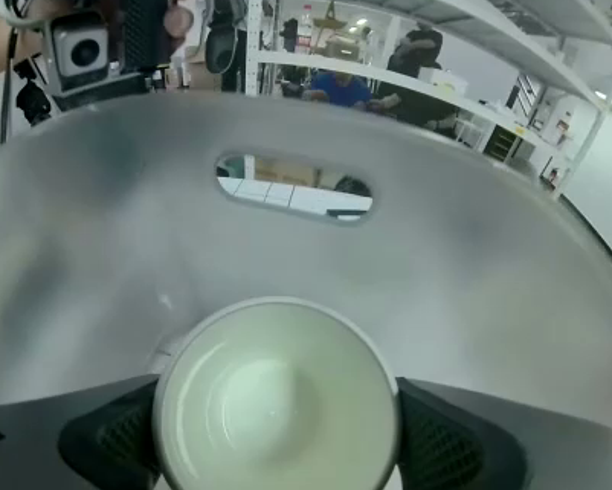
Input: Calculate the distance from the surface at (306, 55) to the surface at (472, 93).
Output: ~34.4 in
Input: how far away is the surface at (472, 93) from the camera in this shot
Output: ~38.4 in
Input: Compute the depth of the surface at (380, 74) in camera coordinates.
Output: ~35.9 in
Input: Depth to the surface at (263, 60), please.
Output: ~35.2 in
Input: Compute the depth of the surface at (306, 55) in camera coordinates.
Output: ~34.9 in
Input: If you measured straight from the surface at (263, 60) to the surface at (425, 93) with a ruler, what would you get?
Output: ~30.1 in
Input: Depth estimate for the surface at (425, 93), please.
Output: ~37.6 in
